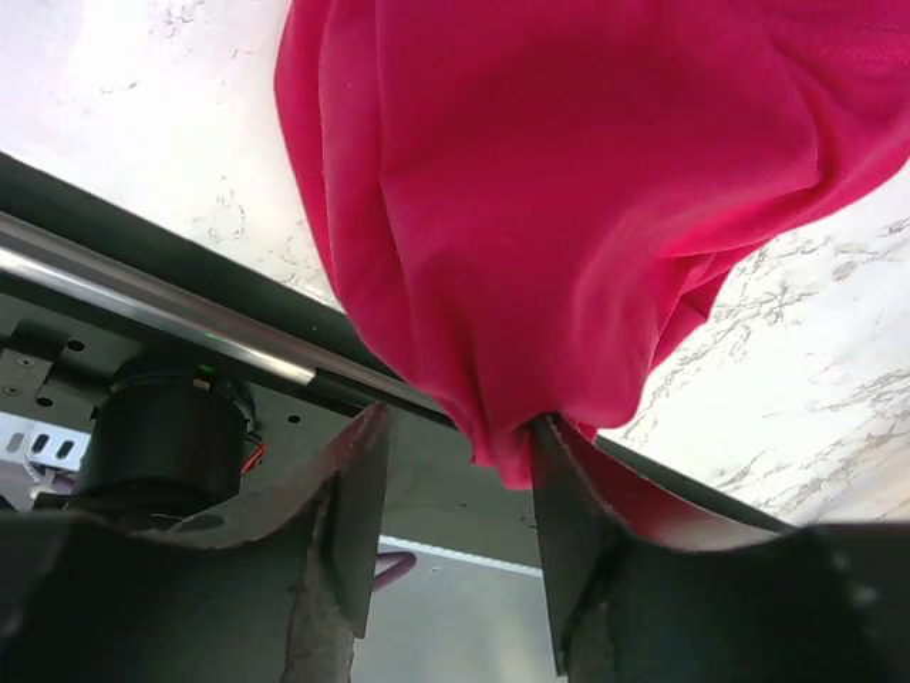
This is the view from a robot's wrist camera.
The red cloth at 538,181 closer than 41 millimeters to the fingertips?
no
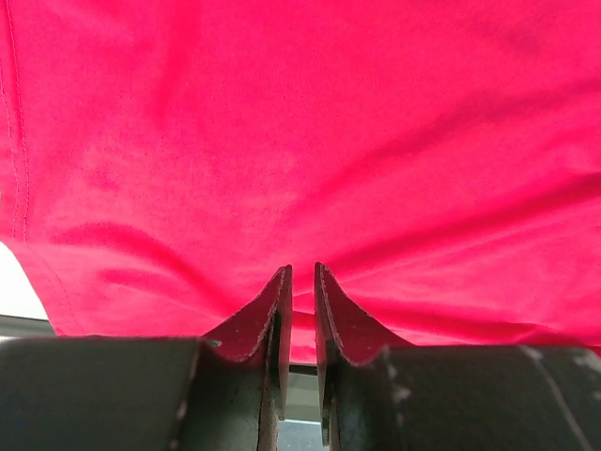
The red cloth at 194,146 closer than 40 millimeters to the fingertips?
no
